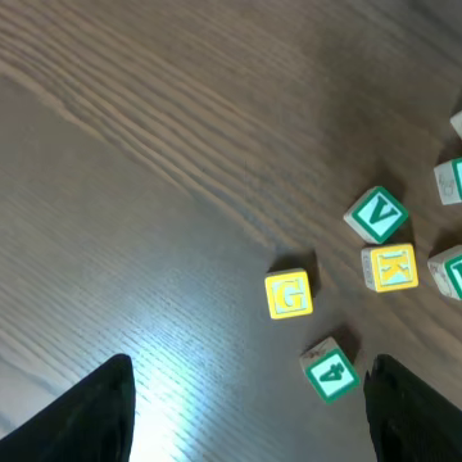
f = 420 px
From this photo, how wide is the yellow cube seen at [288, 282]? Answer in mm. Number only.
=> 31
distance camera the yellow cube seen at [288, 282]
Answer in mm. Number only.
=> 293
